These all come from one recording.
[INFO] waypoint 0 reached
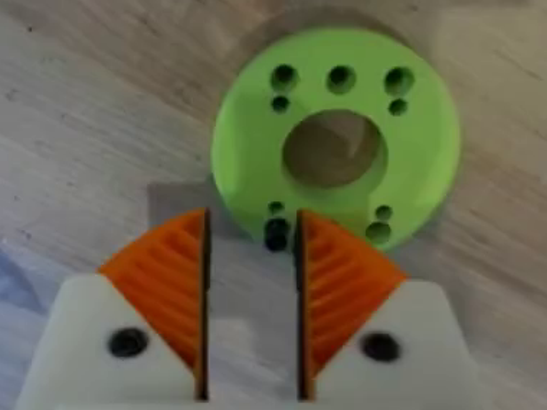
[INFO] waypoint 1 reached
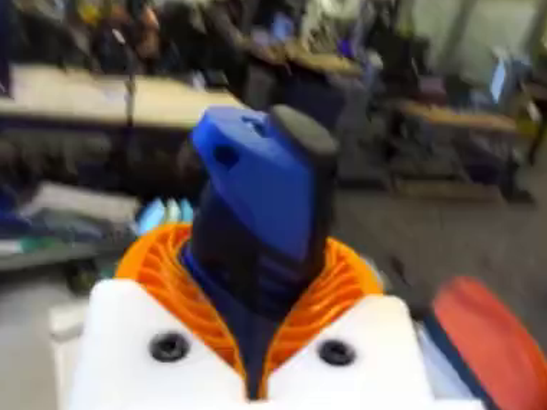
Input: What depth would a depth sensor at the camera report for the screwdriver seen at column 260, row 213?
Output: Maybe 16.5 centimeters.
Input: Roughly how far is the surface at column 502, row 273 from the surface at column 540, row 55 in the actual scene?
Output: They're about 276.4 centimeters apart.
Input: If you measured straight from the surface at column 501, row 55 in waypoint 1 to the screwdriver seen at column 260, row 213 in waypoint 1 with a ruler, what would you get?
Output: 530.3 centimeters
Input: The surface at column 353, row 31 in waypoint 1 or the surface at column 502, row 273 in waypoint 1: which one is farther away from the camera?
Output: The more distant is the surface at column 353, row 31 in waypoint 1.
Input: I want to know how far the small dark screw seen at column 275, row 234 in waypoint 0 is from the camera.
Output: It's 21.5 centimeters away.
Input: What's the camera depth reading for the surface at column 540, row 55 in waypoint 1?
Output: The surface at column 540, row 55 in waypoint 1 sits about 523.0 centimeters away.
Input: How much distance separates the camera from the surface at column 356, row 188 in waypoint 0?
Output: The camera is 20.9 centimeters from the surface at column 356, row 188 in waypoint 0.
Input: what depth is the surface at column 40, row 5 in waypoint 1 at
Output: It's roughly 292.7 centimeters from the lens.
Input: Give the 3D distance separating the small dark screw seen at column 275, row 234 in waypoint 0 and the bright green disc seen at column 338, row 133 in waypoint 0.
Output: Roughly 4.8 centimeters.
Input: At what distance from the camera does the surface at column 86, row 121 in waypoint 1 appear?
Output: Around 217.3 centimeters.
